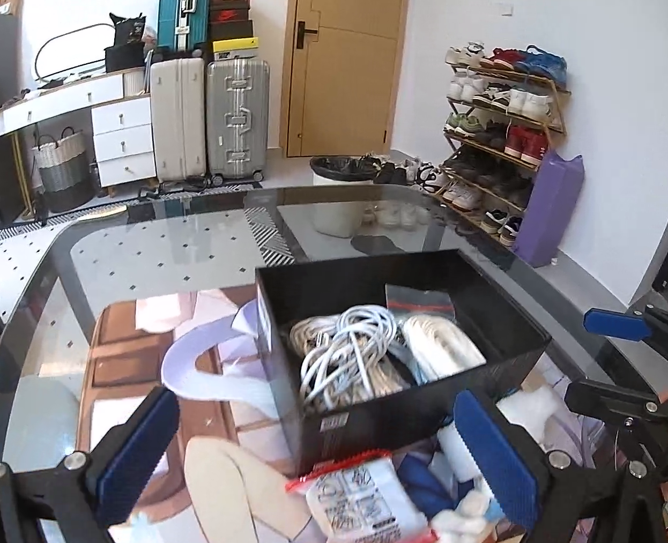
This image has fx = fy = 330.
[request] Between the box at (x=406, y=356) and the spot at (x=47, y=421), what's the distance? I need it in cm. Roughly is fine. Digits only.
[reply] 28
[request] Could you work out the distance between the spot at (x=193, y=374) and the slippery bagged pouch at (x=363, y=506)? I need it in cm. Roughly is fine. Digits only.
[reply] 15
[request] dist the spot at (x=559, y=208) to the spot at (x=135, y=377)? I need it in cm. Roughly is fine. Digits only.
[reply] 158
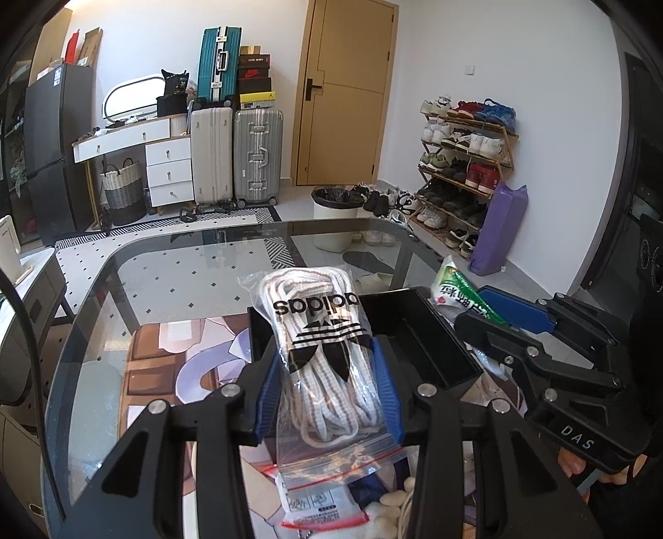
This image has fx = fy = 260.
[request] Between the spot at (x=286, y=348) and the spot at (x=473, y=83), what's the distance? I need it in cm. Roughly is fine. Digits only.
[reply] 204
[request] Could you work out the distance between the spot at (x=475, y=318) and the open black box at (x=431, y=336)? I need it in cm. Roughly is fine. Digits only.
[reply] 12
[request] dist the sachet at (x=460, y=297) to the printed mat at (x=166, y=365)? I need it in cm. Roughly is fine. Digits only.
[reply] 28
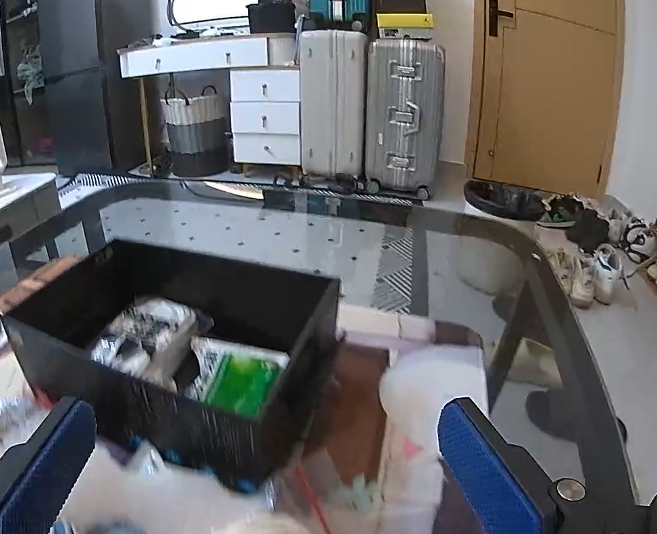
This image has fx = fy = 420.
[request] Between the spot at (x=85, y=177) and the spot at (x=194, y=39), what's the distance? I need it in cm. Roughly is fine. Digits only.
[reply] 107
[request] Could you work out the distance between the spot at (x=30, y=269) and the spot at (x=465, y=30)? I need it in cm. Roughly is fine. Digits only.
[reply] 226
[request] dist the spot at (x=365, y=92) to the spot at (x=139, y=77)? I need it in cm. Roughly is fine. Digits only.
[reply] 130
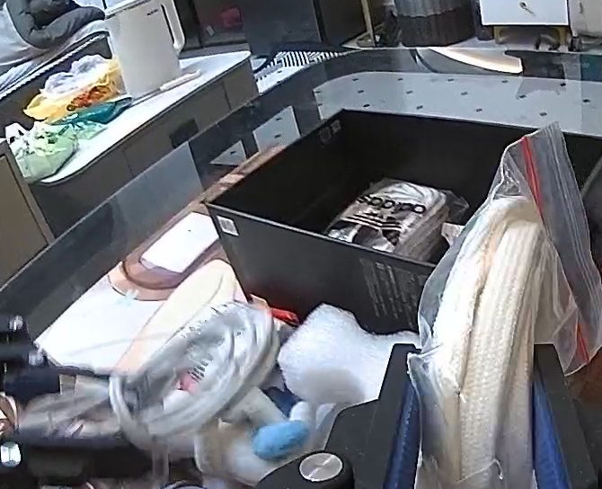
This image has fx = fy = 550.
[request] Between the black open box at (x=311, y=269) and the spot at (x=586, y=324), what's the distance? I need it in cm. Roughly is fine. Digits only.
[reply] 13
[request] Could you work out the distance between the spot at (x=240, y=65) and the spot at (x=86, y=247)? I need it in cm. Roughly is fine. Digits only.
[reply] 88
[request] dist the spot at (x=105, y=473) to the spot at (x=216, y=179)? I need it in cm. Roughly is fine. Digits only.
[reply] 37
